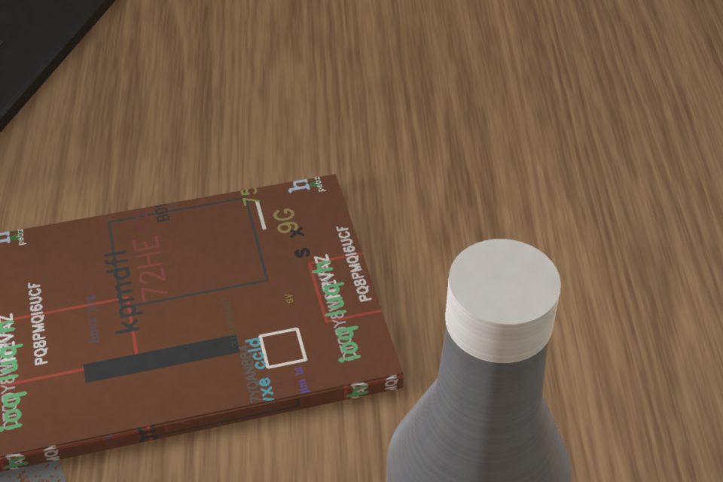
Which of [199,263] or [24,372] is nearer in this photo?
[24,372]

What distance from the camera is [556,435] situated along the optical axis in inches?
14.78

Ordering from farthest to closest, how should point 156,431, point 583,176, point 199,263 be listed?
point 583,176 > point 199,263 > point 156,431

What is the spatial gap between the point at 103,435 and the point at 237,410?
0.06 meters

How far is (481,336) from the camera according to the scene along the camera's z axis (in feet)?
1.04

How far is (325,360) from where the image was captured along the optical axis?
575 millimetres

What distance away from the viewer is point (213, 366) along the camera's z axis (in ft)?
1.88

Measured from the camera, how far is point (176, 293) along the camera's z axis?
1.976 feet

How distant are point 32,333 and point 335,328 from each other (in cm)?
14.8

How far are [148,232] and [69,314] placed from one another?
2.52 inches

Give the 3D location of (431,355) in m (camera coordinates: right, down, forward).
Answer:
(0.035, 0.057, 0.591)

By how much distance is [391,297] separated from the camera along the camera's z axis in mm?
616

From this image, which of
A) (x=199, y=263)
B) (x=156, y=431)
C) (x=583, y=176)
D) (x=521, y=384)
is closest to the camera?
(x=521, y=384)

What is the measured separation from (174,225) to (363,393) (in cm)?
14.2

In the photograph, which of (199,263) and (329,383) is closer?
(329,383)

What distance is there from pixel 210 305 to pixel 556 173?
0.21 meters

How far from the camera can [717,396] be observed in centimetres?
57.6

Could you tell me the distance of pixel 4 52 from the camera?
0.73 m

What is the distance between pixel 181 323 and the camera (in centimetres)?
59.0

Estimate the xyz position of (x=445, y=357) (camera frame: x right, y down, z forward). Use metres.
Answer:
(0.024, 0.033, 0.342)

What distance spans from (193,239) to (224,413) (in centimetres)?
11.0

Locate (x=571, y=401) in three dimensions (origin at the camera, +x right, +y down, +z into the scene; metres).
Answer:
(0.100, 0.077, 0.573)

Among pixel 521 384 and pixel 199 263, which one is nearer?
pixel 521 384
